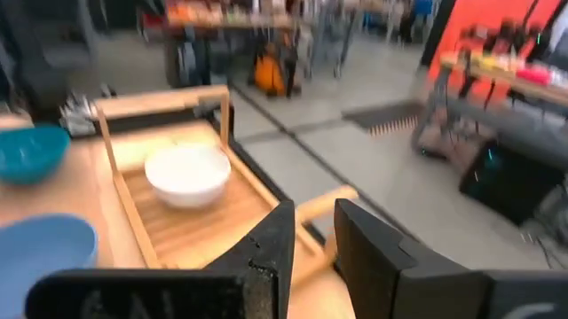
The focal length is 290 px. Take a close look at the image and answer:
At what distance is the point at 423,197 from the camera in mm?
2057

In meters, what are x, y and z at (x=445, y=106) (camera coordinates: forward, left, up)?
(2.407, -1.350, 0.459)

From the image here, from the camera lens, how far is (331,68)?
14.113 ft

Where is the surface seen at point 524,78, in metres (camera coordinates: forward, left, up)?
(1.972, -1.660, 0.576)

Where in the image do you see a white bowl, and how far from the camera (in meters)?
[189, 174], 0.576 meters

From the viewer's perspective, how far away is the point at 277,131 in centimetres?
254.9

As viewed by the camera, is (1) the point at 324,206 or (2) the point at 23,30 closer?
(1) the point at 324,206

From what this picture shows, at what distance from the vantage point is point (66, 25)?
286.7 centimetres

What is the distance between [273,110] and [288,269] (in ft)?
9.416

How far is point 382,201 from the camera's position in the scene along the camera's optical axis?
1.954 metres

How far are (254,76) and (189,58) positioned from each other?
0.760m

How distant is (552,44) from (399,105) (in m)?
1.454

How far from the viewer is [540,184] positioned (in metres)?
1.776

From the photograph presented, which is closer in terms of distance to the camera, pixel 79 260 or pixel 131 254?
pixel 79 260

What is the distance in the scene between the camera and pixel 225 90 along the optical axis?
620 mm

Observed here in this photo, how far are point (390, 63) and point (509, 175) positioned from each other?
12.164 feet

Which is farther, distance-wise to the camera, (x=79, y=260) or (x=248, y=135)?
(x=248, y=135)

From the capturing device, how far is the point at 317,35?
11.901 ft
